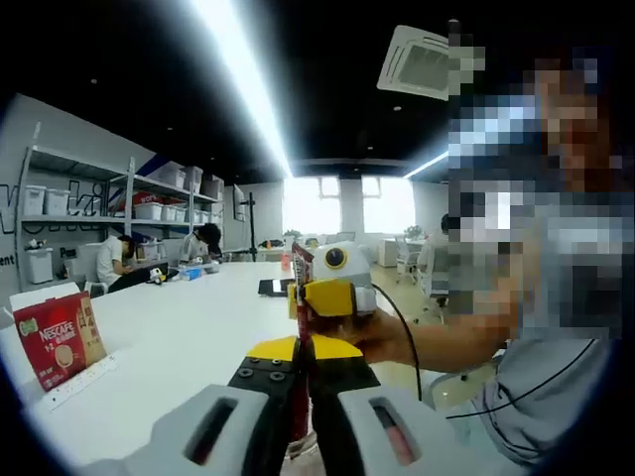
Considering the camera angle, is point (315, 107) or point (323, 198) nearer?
point (315, 107)

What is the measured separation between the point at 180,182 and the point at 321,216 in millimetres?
3336

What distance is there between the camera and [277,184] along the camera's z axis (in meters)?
5.171

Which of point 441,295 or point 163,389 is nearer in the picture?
point 163,389

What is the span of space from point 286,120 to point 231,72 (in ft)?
4.178

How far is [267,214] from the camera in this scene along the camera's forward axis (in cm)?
513.3

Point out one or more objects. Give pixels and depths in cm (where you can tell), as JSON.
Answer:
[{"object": "white table", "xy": [169, 347], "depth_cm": 38.4}, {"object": "red Nescafe box", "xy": [57, 337]}]

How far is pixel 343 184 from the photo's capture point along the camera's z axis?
5.131 meters

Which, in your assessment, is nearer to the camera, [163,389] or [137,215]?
[163,389]

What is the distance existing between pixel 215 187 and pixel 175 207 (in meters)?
1.715

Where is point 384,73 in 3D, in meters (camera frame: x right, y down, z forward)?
(0.698, -1.568, 1.411)

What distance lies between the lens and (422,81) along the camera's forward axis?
1.391 m

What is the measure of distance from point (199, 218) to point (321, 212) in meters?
2.861

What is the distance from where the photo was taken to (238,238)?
498.1 centimetres

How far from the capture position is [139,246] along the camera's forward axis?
211.0cm

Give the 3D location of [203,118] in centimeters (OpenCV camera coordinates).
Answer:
(-145.9, -167.0, 224.2)

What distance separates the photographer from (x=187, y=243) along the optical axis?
220.0cm

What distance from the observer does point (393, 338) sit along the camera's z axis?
233 millimetres
